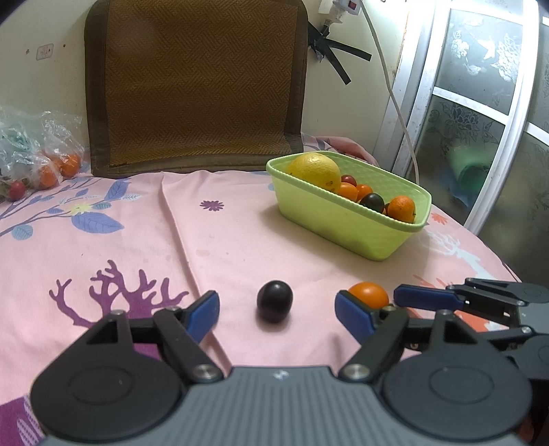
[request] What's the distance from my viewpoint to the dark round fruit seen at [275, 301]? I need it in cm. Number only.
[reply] 14.9
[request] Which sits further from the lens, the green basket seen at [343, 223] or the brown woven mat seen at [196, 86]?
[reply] brown woven mat
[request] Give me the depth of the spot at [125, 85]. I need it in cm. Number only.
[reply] 28.2
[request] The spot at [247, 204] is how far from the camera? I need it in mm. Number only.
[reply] 282
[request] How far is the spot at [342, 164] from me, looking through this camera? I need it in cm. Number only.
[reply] 35.9
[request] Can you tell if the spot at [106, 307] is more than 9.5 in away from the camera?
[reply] no
